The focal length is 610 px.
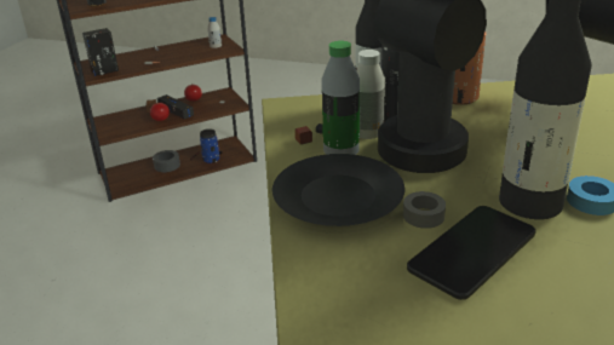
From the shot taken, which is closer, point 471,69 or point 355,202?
point 355,202

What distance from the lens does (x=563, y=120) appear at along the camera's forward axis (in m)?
0.660

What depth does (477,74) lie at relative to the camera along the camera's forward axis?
977 mm

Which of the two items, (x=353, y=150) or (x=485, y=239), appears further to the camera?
(x=353, y=150)

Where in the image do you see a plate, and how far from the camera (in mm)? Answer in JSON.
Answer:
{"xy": [338, 189], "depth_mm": 794}

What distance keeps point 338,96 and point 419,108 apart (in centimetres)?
10.9

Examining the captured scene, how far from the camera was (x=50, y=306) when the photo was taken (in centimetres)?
199.9

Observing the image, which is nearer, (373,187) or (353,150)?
(373,187)

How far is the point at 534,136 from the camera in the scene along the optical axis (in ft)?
2.222

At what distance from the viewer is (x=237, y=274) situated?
2100mm

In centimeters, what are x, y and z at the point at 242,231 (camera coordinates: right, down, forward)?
(-24.0, 22.2, 230.3)

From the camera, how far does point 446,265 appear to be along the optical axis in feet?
2.141

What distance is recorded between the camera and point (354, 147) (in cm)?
86.8

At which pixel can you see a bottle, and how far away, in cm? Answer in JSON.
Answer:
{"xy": [340, 102], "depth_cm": 82.4}

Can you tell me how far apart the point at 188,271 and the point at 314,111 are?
4.176ft

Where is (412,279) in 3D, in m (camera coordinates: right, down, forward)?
(0.111, 0.112, 0.649)

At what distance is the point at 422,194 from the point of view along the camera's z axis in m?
0.750

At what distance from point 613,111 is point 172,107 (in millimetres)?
1916

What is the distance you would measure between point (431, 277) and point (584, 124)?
455 millimetres
